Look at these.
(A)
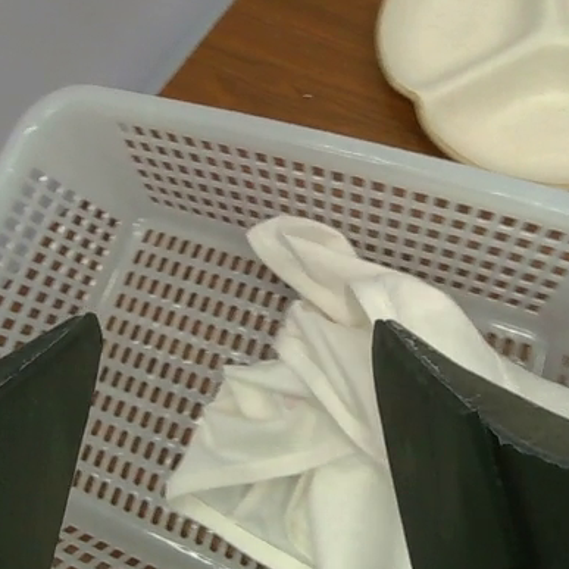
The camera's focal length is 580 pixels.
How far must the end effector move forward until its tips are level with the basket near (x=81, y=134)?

181 millimeters

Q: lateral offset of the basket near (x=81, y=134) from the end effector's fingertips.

Left 95 millimeters

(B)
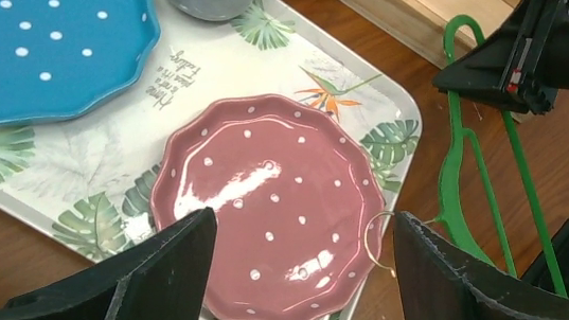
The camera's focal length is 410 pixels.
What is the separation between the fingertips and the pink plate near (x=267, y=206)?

203 millimeters

